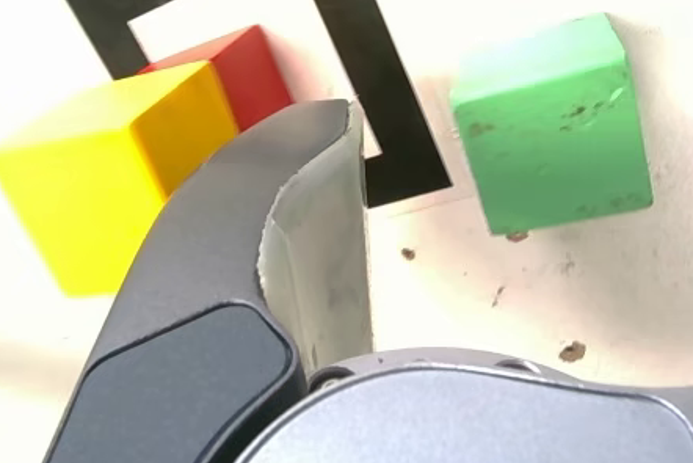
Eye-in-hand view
In the camera image, the red cube at (242,57) is present on which side of the green cube at (544,104): right or left?
=> Left.
If the photo were read like a map with north at the top, which of the red cube at (242,57) or the yellow cube at (88,174) would be further north?
=> The red cube.
A list of the two items meant to run from left to right was accidentally written right to left. Which item heads that mistaken list, the green cube at (544,104) or the yellow cube at (88,174)?
=> The green cube.
If a sheet were pulled sideways across the picture so it covered the yellow cube at (88,174) before the red cube at (242,57), which side would it come from, right or left?
=> Left.
